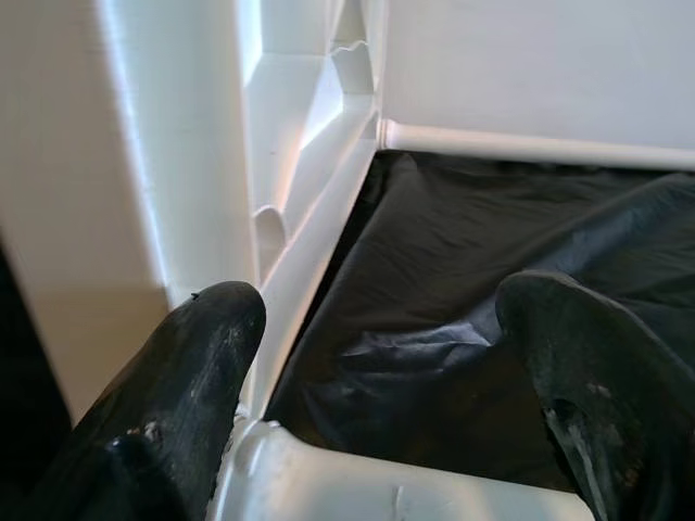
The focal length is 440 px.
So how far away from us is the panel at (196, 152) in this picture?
About 10.0 centimeters

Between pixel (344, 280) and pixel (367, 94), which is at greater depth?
Pixel (367, 94)

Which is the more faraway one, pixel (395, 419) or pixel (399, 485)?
Pixel (395, 419)

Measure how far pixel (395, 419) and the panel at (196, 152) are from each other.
About 14.1 centimeters

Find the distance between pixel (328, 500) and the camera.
About 12.1 centimeters

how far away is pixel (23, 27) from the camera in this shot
About 7.2 centimeters

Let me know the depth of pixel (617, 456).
About 6.3 centimeters

